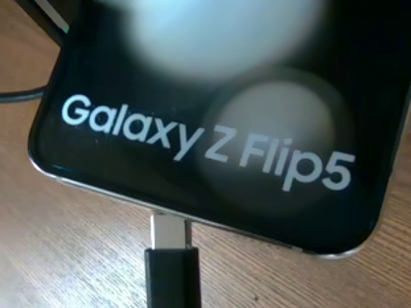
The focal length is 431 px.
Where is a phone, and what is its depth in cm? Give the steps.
Location: (229, 89)
Endpoints: (73, 23), (405, 119)
Size in the image = √((405 − 73)² + (119 − 23)²) = 346 px
True size ≈ 7.0 cm
Depth = focal length × true size ÷ size in the image = 431 × 7.0 ÷ 346 = 8.7 cm
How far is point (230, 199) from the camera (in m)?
0.078
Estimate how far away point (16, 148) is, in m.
0.373
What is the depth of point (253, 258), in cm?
21.0
